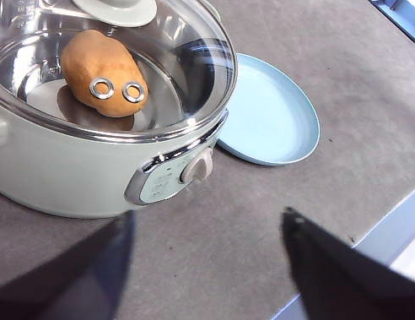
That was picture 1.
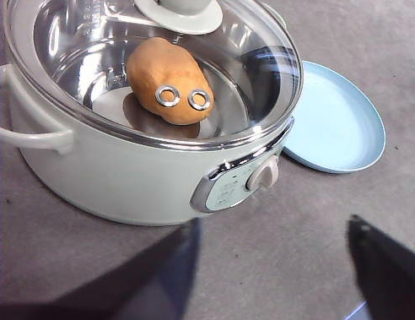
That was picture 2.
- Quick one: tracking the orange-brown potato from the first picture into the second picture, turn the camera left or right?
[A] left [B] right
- [B]
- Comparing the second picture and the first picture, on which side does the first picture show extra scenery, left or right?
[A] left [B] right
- [B]
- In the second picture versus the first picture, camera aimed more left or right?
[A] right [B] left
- [B]
